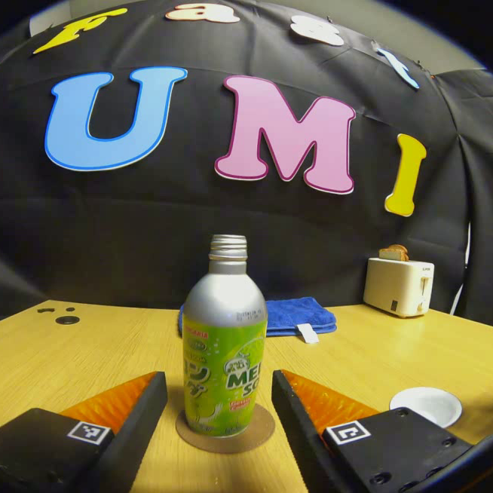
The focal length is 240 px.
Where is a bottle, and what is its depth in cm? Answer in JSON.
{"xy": [225, 307], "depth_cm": 13.8}
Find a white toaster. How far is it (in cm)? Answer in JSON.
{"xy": [399, 280], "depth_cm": 48.6}
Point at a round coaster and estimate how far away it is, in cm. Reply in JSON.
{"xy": [241, 442], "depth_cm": 15.0}
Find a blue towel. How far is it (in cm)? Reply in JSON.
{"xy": [292, 313], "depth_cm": 47.6}
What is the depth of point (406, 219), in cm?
55.6
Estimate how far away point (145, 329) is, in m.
0.41
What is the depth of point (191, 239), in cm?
48.6
